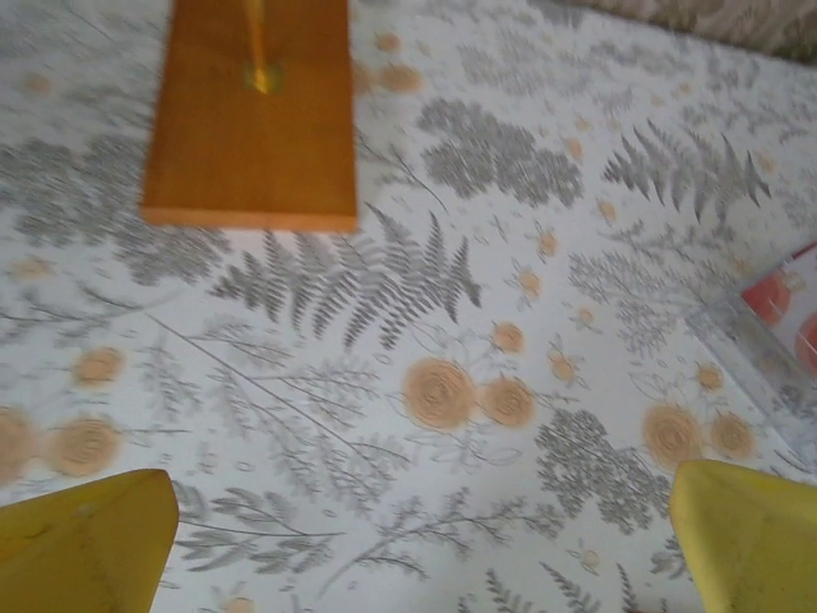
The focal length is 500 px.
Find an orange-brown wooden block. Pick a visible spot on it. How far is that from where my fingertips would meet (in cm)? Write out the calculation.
Where the fingertips would meet: pixel (422, 489), depth ≈ 9.4 cm
Orange-brown wooden block: pixel (243, 156), depth ≈ 29.5 cm
Ahead = object depth − fingertip depth = 29.5 − 9.4 = 20.1 cm
Right of the fingertips ≈ -10.3 cm
Down from the fingertips ≈ -12.4 cm
Straight-line distance = √(ahead² + right² + down²) = √(20.1² + (-10.3)² + (-12.4)²) = 25.8 cm
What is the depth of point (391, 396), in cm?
27.2
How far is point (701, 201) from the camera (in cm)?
38.7
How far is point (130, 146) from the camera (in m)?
0.302
